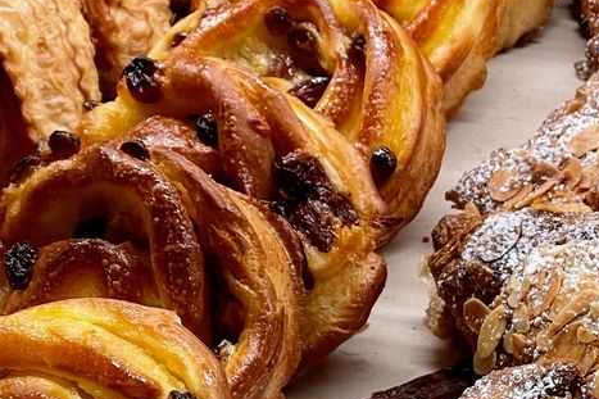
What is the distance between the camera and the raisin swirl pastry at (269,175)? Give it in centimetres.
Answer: 74.2 cm.
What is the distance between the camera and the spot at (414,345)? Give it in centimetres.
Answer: 78.9 cm.
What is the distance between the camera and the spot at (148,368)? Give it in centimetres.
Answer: 65.4 cm.
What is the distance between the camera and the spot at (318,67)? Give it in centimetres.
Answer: 79.2 cm.
